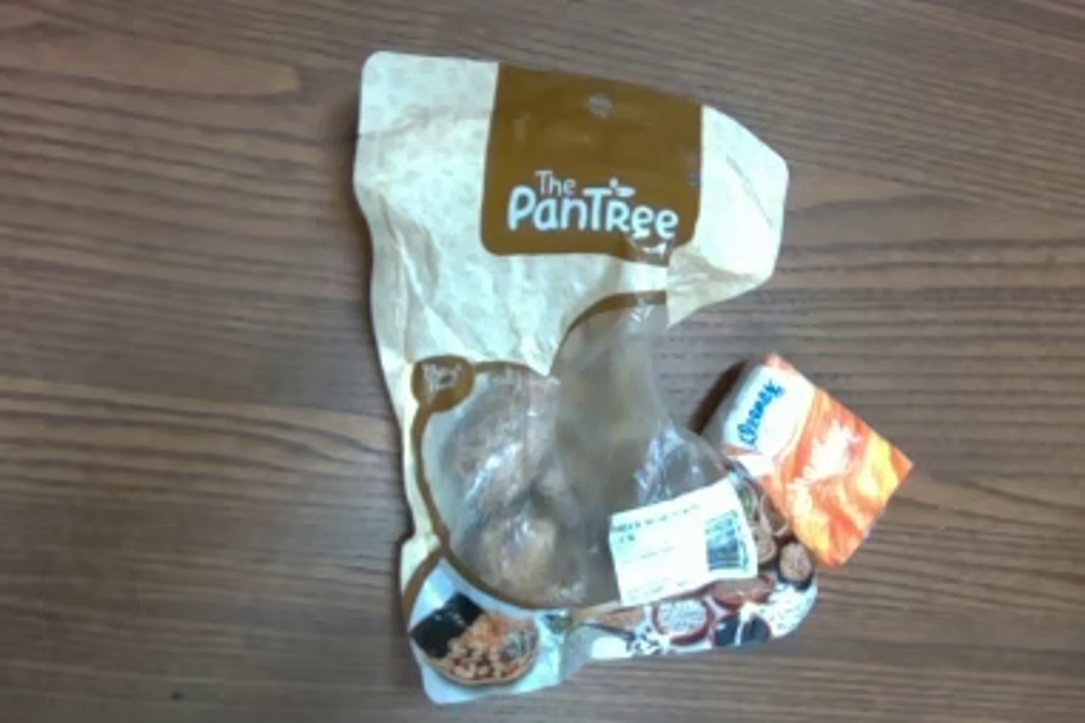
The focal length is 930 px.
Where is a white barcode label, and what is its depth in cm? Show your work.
Position in the image: (682, 539)
Edge pixels: (614, 559), (747, 526)
Span in the image = sqrt((747 - 614)^2 + (559 - 526)^2) = 137 px
Real span ≈ 4.6 cm
Depth = focal length * real span / span in the image = 930 * 4.6 / 137 = 31.2 cm
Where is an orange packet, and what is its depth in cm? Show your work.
Position in the image: (827, 468)
Edge pixels: (727, 399), (875, 520)
Span in the image = sqrt((875 - 727)^2 + (520 - 399)^2) = 191 px
Real span ≈ 7.6 cm
Depth = focal length * real span / span in the image = 930 * 7.6 / 191 = 37.0 cm
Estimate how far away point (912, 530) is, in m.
0.392
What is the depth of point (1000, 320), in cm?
40.5
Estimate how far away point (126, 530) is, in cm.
31.5
